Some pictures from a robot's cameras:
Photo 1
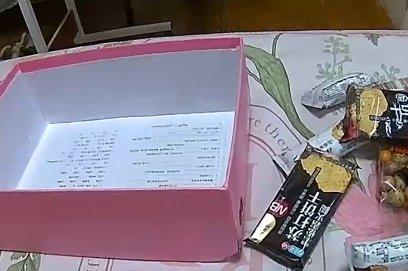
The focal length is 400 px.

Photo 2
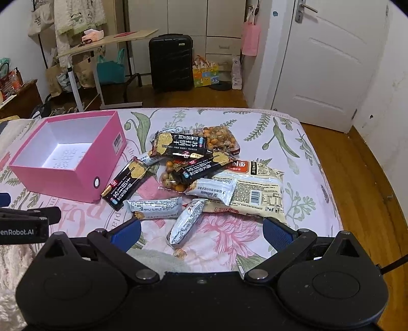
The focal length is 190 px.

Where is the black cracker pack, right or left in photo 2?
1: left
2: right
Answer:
1
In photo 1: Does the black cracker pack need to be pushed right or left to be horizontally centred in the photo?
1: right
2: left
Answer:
2
